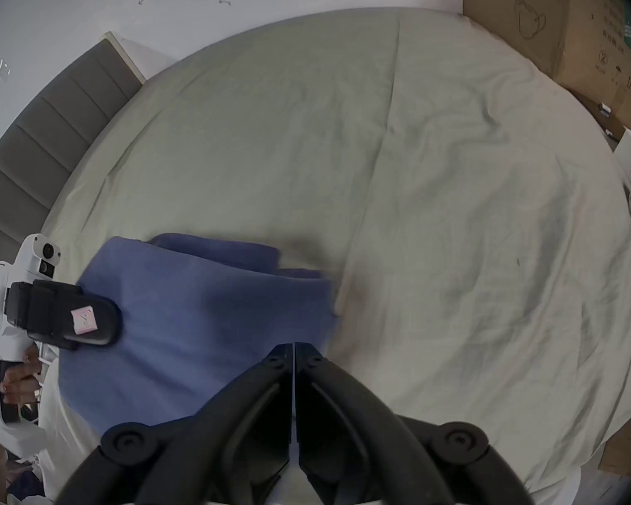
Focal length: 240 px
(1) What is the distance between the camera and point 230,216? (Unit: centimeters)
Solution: Approx. 21.0 centimeters.
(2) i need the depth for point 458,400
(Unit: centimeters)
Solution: Approx. 11.6 centimeters.
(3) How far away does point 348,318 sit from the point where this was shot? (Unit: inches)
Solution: Approx. 6.0 inches.
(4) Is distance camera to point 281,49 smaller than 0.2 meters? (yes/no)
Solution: No.
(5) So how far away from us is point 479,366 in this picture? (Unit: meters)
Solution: Approx. 0.121 meters.
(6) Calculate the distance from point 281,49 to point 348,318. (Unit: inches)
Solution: Approx. 22.1 inches.
